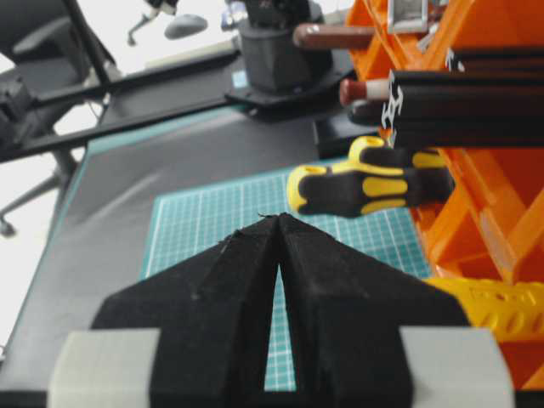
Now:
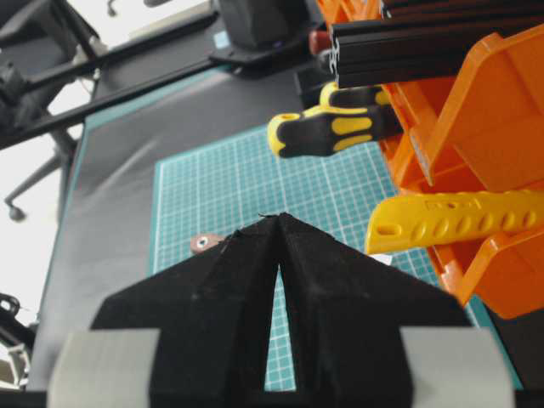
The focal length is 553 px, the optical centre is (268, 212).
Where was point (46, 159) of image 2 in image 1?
[43, 178]
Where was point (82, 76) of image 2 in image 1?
[92, 99]
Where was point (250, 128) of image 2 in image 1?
[260, 173]
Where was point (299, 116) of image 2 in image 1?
[325, 170]
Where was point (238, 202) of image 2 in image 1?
hidden
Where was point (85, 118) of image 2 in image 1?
[88, 142]
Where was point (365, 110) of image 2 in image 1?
[401, 171]
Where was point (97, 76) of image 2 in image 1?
[107, 101]
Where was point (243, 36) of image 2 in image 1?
[262, 78]
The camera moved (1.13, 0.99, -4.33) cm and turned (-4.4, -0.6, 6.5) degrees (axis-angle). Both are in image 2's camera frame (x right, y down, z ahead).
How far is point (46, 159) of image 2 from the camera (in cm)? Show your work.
In image 1: (43, 178)
Lens distortion: small
With the camera's turn undone = (43, 178) rotated by (4.4, 0.6, -6.5) degrees = (44, 161)
Parallax in x = 44 − 46 = -2 px, too small to triangulate
Depth ≈ 216.0 cm
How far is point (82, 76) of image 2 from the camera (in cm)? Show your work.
In image 1: (92, 99)
Lens distortion: small
With the camera's turn undone = (92, 99) rotated by (4.4, 0.6, -6.5) degrees = (81, 75)
Parallax in x = 81 − 82 = -1 px, too small to triangulate
Depth ≈ 96.8 cm
